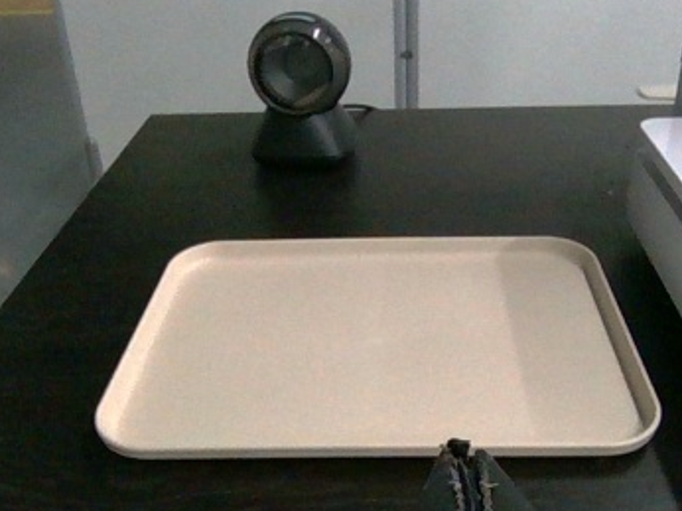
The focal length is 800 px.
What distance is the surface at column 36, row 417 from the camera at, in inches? About 18.0 in.
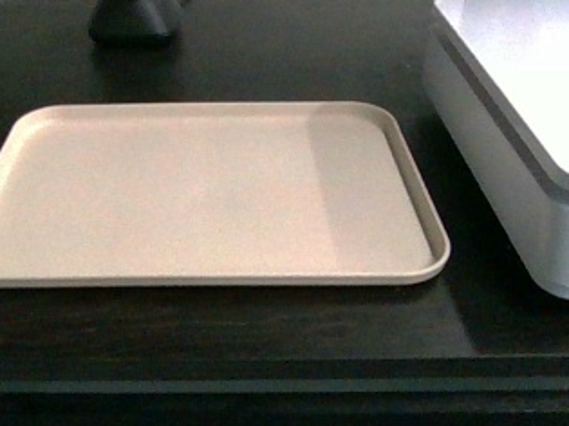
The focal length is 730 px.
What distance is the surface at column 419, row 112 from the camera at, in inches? About 24.1 in.
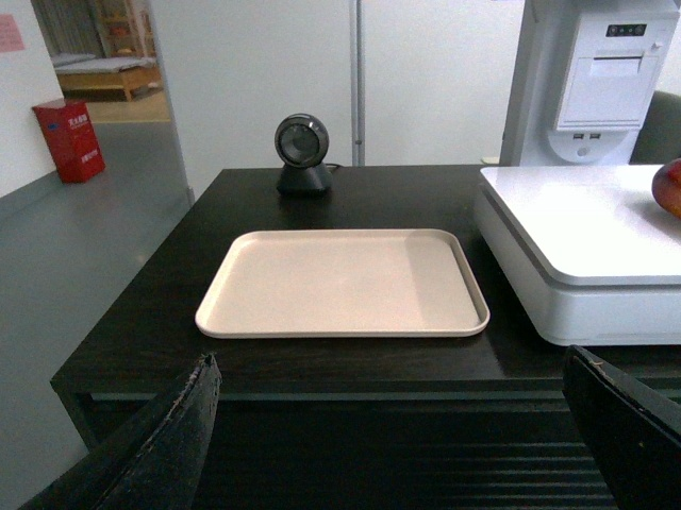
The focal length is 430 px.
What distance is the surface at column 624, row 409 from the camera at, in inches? About 3.1 in.
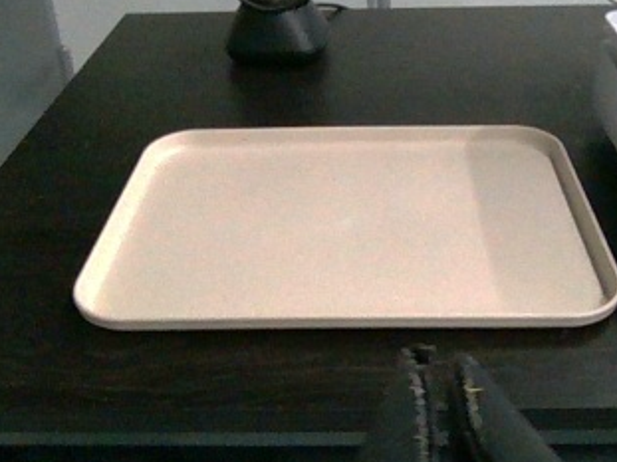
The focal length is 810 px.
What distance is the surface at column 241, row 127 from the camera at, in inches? About 25.2 in.
